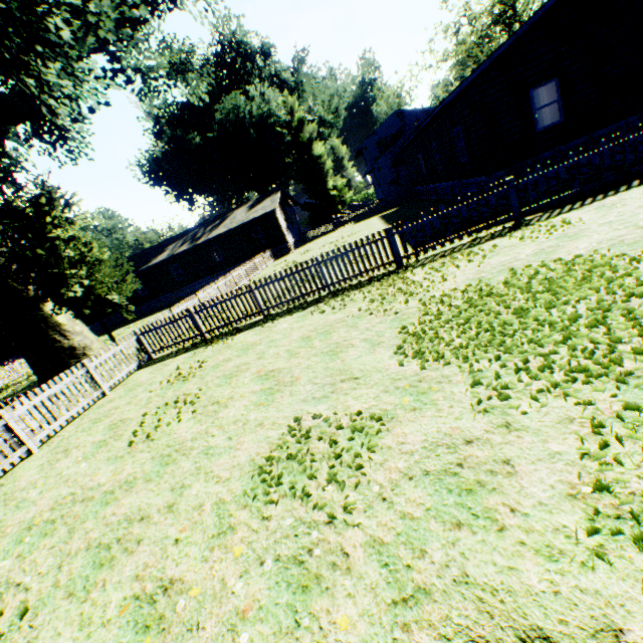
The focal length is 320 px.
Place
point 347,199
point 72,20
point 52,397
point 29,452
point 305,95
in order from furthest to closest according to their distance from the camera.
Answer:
point 305,95 → point 347,199 → point 72,20 → point 52,397 → point 29,452

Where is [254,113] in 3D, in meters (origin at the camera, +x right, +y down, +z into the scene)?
(-7.90, -24.64, 38.00)

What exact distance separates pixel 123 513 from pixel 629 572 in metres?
5.16

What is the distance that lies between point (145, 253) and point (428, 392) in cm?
4134

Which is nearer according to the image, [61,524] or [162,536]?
[162,536]

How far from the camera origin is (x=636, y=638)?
1.63m

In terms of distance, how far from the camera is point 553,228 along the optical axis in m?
7.81

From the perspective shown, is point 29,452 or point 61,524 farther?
point 29,452

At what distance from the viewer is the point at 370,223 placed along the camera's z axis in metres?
28.0

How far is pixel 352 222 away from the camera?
38.5 metres

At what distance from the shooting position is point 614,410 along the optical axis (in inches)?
111

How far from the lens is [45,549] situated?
14.0 ft

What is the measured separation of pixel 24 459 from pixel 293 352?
23.5ft

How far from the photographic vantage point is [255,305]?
449 inches

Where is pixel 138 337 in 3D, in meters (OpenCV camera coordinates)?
(-6.96, 0.59, 12.21)

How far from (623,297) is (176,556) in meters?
6.15

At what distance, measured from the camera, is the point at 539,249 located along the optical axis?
6.93m

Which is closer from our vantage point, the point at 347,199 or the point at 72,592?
the point at 72,592

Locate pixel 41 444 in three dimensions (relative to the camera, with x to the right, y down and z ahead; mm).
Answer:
(-7275, 3200, 8359)

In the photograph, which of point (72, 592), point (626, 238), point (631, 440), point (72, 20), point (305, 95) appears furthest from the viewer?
point (305, 95)

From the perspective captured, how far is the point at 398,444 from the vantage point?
3.46m

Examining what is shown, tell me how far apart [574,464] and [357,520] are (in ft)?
5.96

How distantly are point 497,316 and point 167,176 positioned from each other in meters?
47.2
